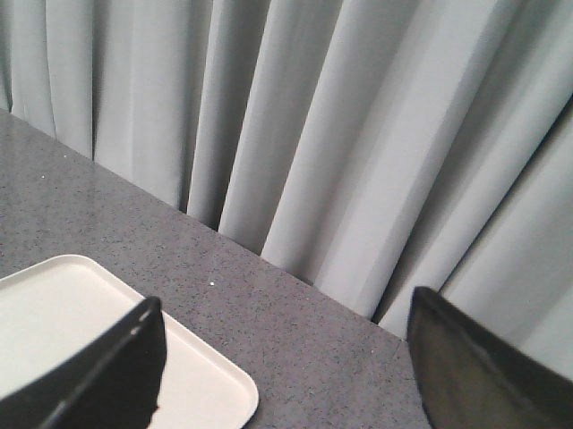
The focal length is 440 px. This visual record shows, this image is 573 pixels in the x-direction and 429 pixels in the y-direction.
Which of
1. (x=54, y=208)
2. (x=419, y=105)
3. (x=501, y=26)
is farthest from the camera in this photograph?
(x=54, y=208)

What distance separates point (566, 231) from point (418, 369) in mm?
453

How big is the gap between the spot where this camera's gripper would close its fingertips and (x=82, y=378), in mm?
55

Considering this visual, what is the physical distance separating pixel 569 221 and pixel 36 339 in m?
0.56

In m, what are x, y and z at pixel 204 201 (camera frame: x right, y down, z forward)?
(-0.128, -0.004, 0.711)

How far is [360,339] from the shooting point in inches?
22.67

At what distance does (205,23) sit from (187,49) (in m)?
0.04

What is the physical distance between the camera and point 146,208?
0.70m

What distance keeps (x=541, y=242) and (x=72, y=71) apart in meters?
0.71

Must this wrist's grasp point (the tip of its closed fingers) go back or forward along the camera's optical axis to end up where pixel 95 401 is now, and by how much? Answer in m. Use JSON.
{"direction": "back", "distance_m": 0.043}

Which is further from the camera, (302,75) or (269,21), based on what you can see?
(302,75)

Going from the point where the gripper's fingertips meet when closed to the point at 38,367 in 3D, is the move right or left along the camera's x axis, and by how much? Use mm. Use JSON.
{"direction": "left", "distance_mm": 234}

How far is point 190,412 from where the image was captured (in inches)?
16.58

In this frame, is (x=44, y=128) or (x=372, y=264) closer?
(x=372, y=264)

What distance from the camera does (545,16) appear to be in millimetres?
427

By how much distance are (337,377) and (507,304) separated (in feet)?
0.73

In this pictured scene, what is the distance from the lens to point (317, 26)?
55.3cm

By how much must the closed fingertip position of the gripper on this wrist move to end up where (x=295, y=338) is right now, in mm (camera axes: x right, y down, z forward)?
(11, 134, 428)

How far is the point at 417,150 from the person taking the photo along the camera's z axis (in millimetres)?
502

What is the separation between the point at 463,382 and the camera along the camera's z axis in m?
0.08

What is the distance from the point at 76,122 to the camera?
763 millimetres

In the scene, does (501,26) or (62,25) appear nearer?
(501,26)

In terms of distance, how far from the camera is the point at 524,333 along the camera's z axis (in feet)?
1.86

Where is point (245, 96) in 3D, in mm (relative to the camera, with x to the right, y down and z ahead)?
(-56, -158, 646)

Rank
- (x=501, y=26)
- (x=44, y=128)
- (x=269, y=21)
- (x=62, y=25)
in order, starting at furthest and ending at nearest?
(x=44, y=128) > (x=62, y=25) > (x=269, y=21) > (x=501, y=26)

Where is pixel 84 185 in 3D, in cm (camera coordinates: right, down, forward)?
(-31.7, -3.0, 70.7)

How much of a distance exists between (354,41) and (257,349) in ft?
1.22
